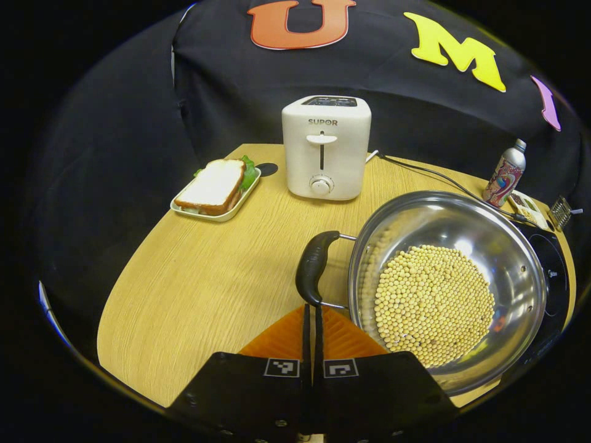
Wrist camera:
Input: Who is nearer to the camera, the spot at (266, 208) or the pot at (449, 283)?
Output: The pot at (449, 283) is closest.
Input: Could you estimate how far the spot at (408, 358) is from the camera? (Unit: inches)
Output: Maybe 2.2 inches.
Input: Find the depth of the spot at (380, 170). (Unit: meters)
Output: The camera is 0.358 meters from the spot at (380, 170).
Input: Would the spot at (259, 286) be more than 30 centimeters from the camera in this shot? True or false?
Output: false
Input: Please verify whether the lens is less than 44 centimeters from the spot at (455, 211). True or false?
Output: true
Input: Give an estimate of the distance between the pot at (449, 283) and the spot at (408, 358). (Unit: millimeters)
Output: I'd say 177 millimeters.
